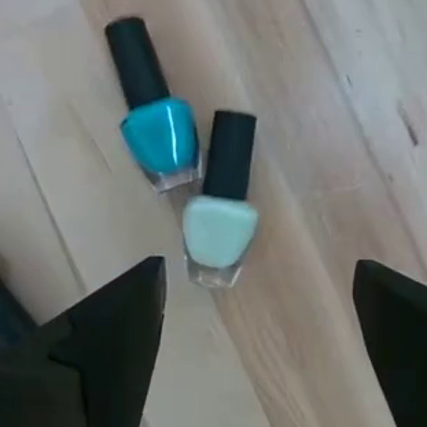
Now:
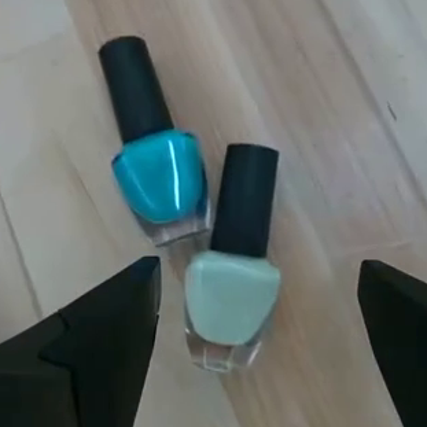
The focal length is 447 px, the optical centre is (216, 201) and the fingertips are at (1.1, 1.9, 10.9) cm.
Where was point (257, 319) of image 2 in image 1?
[239, 247]
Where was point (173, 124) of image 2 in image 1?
[169, 92]
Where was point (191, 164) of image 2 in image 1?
[186, 126]
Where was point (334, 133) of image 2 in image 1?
[302, 98]
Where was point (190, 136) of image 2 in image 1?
[184, 103]
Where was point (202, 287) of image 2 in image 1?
[196, 224]
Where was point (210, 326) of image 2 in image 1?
[203, 253]
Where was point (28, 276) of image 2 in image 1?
[52, 218]
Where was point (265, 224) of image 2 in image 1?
[246, 175]
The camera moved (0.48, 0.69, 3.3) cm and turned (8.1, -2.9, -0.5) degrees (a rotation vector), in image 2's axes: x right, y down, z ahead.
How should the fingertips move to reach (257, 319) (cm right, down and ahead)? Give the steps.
Match in image 1: (239, 247)
Lens distortion: small
With the camera's turn undone = (239, 247) rotated by (-8.1, 2.9, 0.5) degrees = (262, 313)
Shift in y = 313 - 319 = -6 px, too small to triangulate
Depth ~ 12.3 cm
Right of the camera = (x - centre x) * depth / focal length = (257 - 216) * 12.3 / 447 = 1.1 cm
Down from the camera = (y - centre y) * depth / focal length = (319 - 201) * 12.3 / 447 = 3.2 cm
Offset = (right, down, depth) - fingertips = (1.1, 3.2, 12.3) - (1.1, 1.9, 10.9) = (0.0, 1.3, 1.4) cm
Is that point where the fingertips would close? maybe
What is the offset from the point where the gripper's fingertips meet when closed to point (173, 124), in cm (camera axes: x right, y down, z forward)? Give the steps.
Match in image 1: (169, 92)
Lens distortion: small
With the camera's turn undone = (169, 92) rotated by (-8.1, 2.9, 0.5) degrees = (193, 157)
Shift in y = 157 - 124 = 33 px
Pixels from centre = 157 - 201 = -44 px
Depth = (focal length * move down - pixels from centre * move ahead) / shift = (447 * 0.69 - (-44) * 3.3) / 33 = (308.43 - (-145.2)) / 33 = 453.63 / 33 = 13.7 cm
Right of the camera = (x - centre x) * depth / focal length = (173 - 216) * 13.7 / 447 = -1.3 cm
Down from the camera = (y - centre y) * depth / focal length = (124 - 201) * 13.7 / 447 = -2.4 cm
Offset = (right, down, depth) - fingertips = (-1.3, -2.4, 13.7) - (1.1, 1.9, 10.9) = (-2.4, -4.3, 2.8) cm
Is that point where the fingertips would close? no
